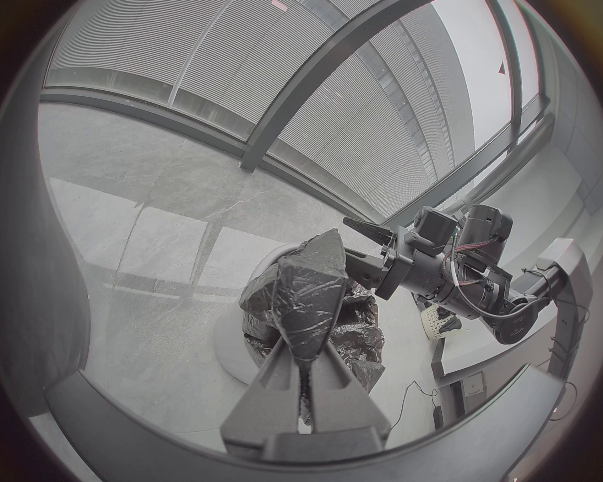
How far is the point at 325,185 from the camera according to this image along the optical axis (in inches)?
39.06

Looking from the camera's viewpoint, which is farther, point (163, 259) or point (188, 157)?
point (188, 157)

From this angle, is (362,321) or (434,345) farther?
(434,345)

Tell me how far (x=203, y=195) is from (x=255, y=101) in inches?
18.48

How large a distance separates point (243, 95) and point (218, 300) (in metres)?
0.747

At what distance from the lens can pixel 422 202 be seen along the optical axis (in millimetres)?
1316

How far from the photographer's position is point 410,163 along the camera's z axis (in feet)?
3.117

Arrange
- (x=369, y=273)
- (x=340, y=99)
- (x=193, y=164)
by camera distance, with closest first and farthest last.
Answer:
(x=369, y=273) < (x=193, y=164) < (x=340, y=99)

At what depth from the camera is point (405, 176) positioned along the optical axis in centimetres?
105.1

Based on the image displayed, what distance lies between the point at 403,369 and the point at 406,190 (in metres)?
1.293

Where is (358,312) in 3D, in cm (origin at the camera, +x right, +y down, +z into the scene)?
(9.4, 11.9, 24.9)

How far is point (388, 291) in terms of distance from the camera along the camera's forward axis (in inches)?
5.39

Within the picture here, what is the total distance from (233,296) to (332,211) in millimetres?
802

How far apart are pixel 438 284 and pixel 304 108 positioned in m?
0.774

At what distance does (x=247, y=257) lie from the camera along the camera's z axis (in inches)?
17.09

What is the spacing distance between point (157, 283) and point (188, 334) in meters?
0.119

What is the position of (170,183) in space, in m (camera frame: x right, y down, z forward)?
(-0.372, -0.163, 0.368)

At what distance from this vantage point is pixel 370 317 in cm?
24.2

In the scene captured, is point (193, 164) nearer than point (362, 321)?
No

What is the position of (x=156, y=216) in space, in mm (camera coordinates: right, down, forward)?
(-347, -60, 306)

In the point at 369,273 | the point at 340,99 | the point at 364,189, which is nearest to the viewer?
the point at 369,273

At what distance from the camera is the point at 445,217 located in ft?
0.405

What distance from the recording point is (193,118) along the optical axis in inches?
19.71
